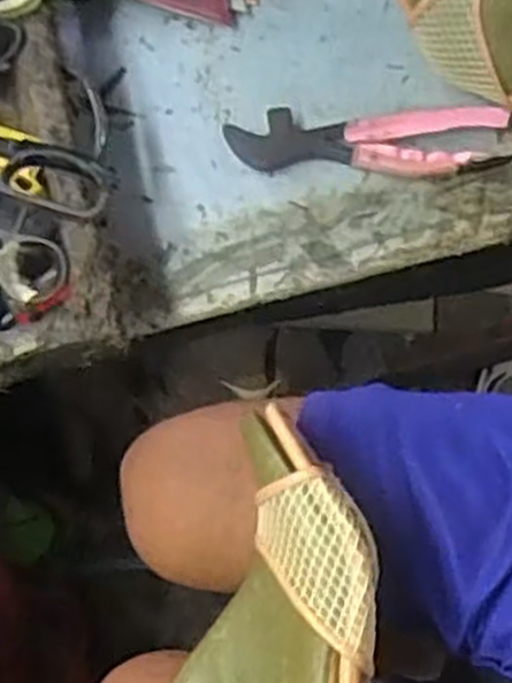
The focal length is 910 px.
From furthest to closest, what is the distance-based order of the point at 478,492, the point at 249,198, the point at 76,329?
1. the point at 249,198
2. the point at 76,329
3. the point at 478,492

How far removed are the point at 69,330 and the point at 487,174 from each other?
311 mm

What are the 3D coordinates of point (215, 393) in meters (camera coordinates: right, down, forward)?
(-0.040, 0.056, 0.934)

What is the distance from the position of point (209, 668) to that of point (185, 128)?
1.320 ft

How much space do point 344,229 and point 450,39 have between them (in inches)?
5.84

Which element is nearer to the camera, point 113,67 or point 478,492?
point 478,492

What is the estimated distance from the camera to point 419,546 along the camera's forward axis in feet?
1.657

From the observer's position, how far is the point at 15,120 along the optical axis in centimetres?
66.3

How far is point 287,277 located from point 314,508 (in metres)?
0.245

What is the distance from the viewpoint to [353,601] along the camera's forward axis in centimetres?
42.1

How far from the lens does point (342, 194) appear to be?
66.3cm

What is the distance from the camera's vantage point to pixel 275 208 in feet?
2.175

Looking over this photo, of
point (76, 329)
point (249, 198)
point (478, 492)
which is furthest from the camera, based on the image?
point (249, 198)

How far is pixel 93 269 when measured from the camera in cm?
55.7

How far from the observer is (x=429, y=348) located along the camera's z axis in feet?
3.121

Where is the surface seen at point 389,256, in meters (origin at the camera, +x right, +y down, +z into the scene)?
(0.094, -0.057, 0.645)

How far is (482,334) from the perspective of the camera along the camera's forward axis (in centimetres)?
95.7

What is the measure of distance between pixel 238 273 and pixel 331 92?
15.6 cm

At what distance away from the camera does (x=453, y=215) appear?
652 millimetres

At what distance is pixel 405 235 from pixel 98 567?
0.599 m

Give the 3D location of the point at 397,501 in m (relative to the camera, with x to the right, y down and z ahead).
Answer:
(0.081, 0.092, 0.508)

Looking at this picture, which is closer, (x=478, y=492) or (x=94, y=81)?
(x=478, y=492)
